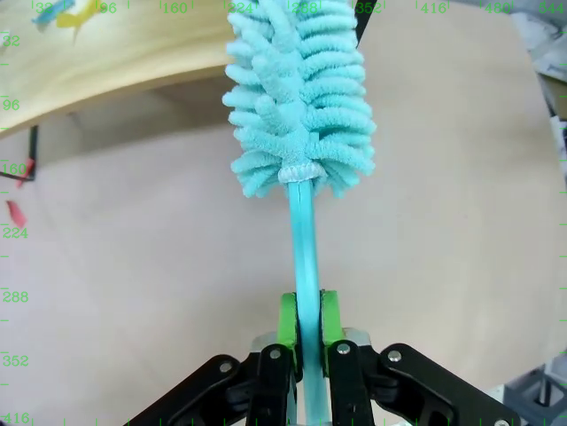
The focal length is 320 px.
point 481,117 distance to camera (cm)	38
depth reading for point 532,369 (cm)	37
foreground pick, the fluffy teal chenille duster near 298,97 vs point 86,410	fluffy teal chenille duster near 298,97
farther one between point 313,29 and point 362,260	point 362,260
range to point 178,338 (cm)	35
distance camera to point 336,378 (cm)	10
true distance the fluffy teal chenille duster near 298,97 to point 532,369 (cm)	55
